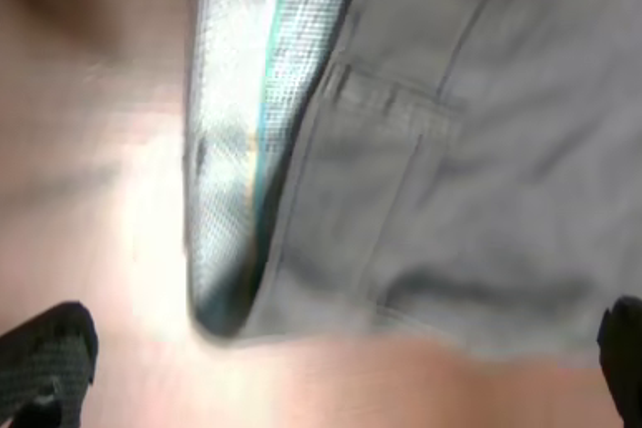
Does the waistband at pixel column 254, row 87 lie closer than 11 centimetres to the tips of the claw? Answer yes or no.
yes
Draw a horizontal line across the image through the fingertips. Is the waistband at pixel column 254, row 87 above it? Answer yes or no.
yes
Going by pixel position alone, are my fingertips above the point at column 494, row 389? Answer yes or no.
yes
